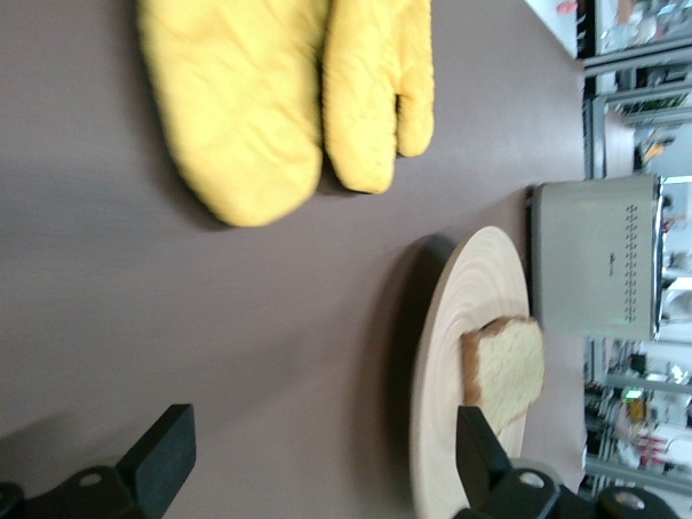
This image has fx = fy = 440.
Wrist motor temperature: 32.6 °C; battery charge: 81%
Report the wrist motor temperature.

The wrist motor temperature is 32.6 °C.

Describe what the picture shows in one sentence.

A sideways view shows a gripper near a slice of bread on a round, pale plate, with yellow quilted fabric like an oven mitt and a toaster on the same table and a cluttered room behind.

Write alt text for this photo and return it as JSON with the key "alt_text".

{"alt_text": "Sideways view of a table with a yellow oven mitt, a slice of bread on a round plate and a toaster, with black gripper fingers at the bottom edge."}

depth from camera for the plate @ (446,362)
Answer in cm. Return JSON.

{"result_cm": 36.7}

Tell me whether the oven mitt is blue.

No, the oven mitt is yellow.

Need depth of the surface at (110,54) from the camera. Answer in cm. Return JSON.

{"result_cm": 16.6}

